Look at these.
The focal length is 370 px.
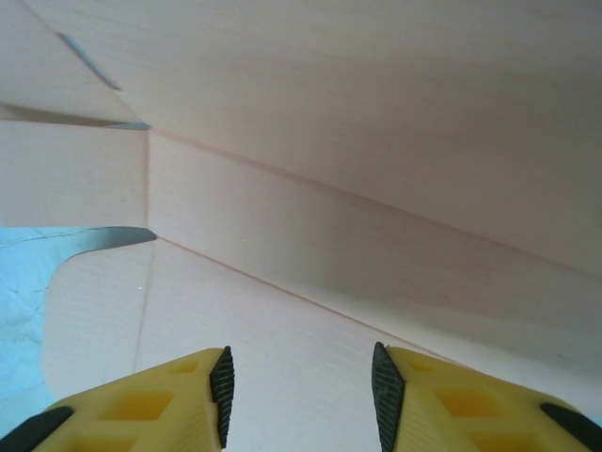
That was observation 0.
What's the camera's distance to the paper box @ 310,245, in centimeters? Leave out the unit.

11.8

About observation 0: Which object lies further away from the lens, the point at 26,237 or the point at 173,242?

point at 26,237

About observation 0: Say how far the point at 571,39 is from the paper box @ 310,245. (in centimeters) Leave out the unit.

8.5

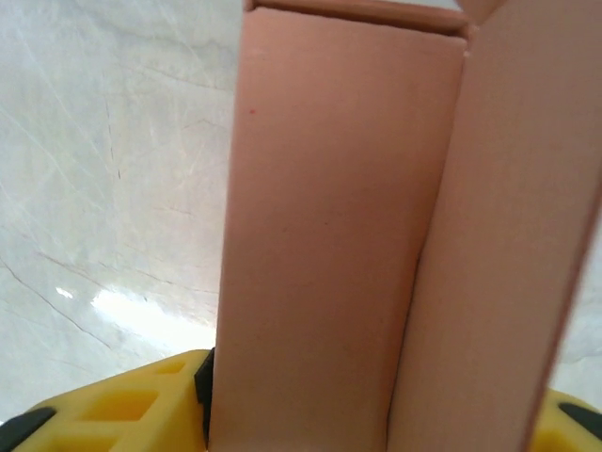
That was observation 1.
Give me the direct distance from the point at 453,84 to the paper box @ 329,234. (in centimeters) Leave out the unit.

3.3

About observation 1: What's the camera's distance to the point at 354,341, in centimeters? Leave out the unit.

7.2

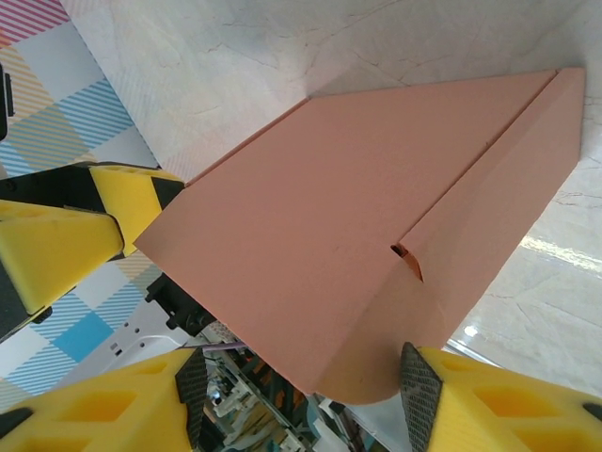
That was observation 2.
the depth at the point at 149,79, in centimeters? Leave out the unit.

43.0

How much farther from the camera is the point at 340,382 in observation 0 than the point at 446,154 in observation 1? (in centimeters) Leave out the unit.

6.0

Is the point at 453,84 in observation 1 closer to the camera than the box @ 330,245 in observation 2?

yes

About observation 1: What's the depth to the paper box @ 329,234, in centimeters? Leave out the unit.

6.7

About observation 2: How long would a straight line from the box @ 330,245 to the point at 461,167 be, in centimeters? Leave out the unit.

4.8

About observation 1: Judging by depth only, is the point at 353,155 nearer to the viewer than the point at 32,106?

yes

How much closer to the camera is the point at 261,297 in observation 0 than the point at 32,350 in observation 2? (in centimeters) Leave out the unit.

52.9

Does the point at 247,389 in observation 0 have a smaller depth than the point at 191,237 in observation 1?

yes

